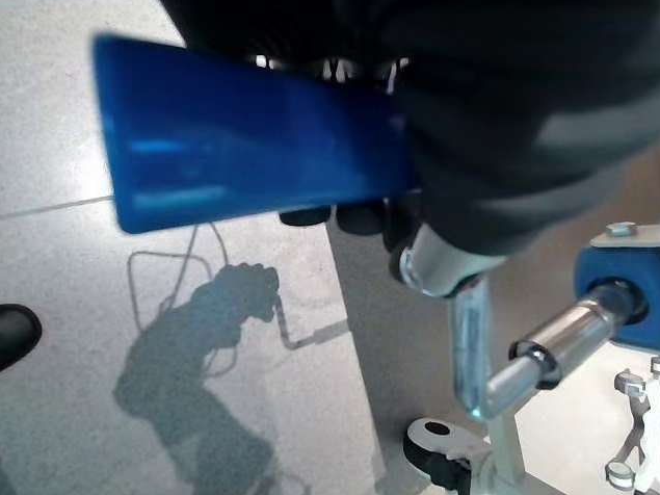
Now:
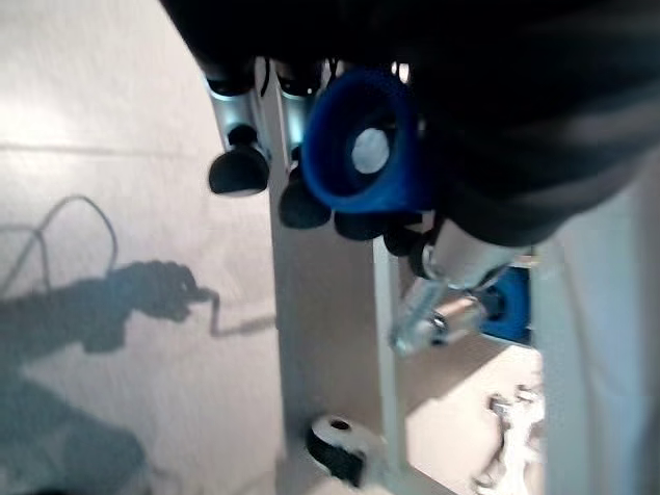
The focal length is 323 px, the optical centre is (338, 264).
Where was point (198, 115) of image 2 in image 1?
hidden
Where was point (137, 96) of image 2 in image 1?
hidden
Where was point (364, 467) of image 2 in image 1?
[471, 477]
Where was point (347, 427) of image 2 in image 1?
[446, 432]
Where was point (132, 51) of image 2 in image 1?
hidden
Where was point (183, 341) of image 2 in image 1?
[261, 359]
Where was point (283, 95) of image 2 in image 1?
moved
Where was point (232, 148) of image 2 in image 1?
moved
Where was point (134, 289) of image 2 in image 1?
[207, 316]
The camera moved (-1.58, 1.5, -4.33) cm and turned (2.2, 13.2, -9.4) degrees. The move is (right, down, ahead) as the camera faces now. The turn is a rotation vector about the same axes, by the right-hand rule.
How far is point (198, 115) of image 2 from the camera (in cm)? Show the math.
Same point in image 1: hidden, so can't triangulate
Estimated depth ~ 48.4 cm
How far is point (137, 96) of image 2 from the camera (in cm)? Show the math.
Same point in image 1: hidden, so can't triangulate
Estimated depth ~ 43.0 cm
